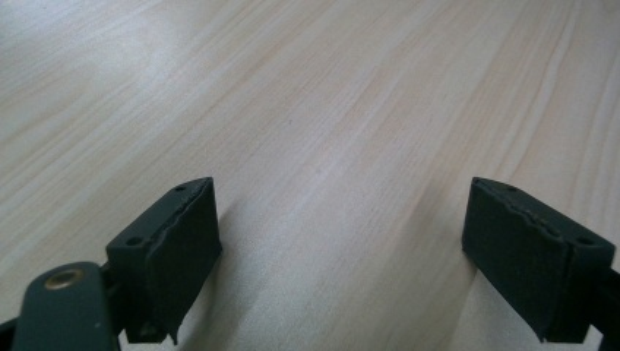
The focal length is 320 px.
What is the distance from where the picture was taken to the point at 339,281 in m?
0.103

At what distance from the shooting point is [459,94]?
140mm

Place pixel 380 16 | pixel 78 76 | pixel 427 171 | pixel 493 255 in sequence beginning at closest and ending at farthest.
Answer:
pixel 493 255 < pixel 427 171 < pixel 78 76 < pixel 380 16

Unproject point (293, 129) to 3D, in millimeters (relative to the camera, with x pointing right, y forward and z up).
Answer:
(-7, 131, 19)

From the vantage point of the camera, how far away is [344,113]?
13.5 cm

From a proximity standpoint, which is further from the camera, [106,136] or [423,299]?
[106,136]

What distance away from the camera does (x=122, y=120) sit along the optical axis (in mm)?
131

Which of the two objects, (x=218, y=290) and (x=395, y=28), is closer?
(x=218, y=290)

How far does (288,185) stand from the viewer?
11.9 centimetres

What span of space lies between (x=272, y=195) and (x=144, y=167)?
5.1 centimetres

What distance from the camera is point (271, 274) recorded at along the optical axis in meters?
0.104

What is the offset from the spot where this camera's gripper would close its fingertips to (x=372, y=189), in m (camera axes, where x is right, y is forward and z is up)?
(0.013, 0.005, 0.002)

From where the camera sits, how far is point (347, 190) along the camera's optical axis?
0.387 feet

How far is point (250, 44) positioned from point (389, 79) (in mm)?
69

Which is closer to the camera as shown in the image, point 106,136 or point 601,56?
point 106,136

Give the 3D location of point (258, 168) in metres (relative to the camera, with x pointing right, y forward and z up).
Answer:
(-0.020, 0.122, 0.003)

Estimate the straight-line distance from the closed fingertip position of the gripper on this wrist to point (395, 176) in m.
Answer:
0.025

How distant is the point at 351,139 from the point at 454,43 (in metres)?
0.079

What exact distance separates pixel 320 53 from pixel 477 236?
0.352 ft

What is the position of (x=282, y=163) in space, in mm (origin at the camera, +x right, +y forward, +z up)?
(-11, 123, 5)

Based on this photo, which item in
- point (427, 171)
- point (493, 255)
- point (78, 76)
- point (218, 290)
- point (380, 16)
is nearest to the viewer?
point (493, 255)

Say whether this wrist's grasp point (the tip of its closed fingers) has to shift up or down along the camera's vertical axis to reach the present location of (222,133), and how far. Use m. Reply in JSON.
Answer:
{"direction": "up", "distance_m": 0.024}

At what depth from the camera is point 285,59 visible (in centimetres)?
14.9

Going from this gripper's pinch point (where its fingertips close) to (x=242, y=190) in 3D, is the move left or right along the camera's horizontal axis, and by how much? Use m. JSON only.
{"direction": "left", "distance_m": 0.035}

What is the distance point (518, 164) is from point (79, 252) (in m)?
0.163

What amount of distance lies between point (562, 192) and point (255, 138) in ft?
0.391

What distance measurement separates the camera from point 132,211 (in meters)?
0.113
